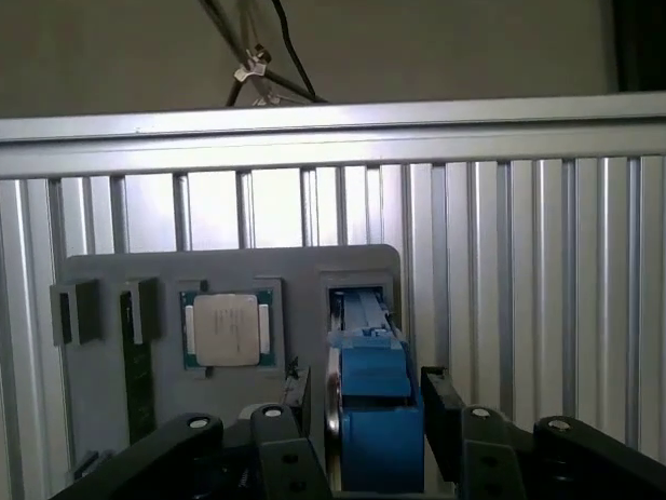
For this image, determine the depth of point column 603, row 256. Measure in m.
It's 0.266 m away.
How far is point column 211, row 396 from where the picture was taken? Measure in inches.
Estimated at 10.2 in.
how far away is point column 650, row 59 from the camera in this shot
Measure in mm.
About 952 mm.
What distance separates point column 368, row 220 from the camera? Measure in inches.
The depth is 10.4 in.
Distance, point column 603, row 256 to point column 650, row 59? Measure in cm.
My estimate is 97.3 cm.
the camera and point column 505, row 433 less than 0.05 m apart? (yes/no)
no
